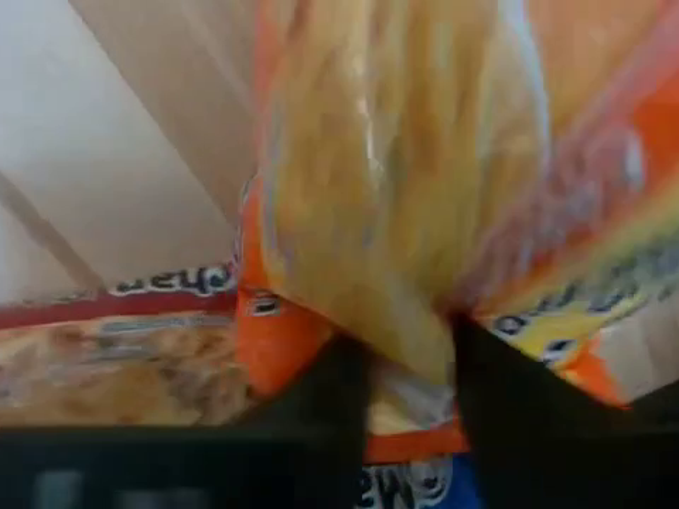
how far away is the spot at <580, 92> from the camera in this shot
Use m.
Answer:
0.094
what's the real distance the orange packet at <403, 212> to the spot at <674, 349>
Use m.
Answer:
0.110
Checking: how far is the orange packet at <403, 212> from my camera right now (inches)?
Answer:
3.7
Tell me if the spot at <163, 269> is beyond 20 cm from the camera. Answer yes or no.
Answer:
No.
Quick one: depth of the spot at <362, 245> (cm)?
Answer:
9.5
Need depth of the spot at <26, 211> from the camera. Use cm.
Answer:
11.0
